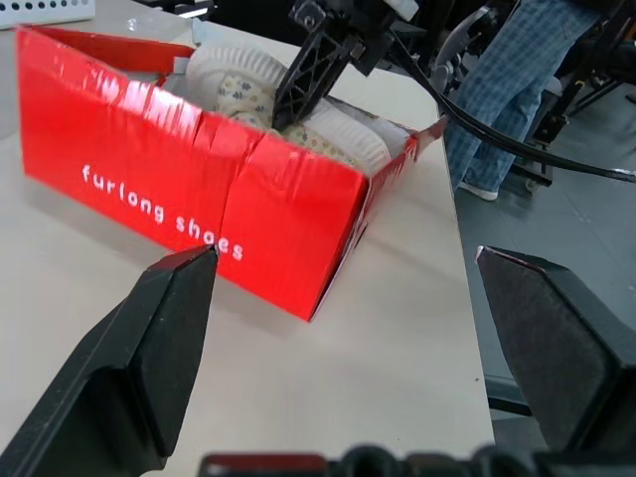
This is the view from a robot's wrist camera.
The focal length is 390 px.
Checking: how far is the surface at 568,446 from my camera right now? 67 millimetres
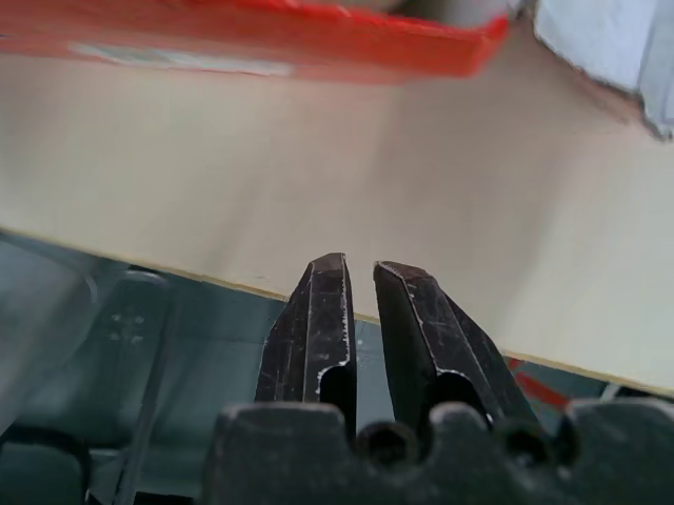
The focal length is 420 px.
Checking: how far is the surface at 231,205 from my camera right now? 182 millimetres
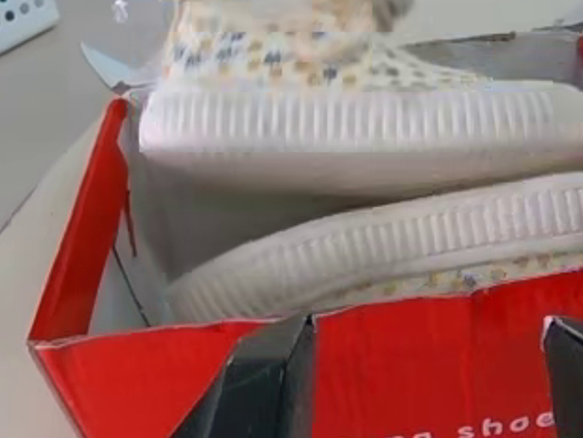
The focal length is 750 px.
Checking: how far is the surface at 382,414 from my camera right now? 210 millimetres
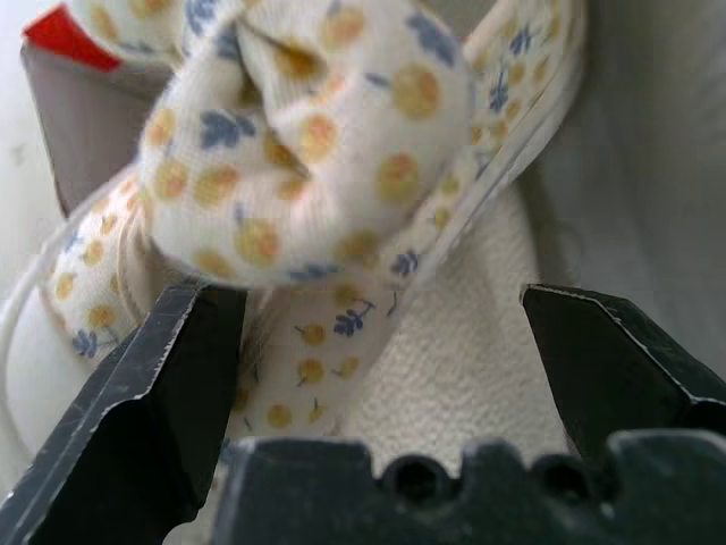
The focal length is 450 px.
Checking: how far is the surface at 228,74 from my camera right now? 61 millimetres
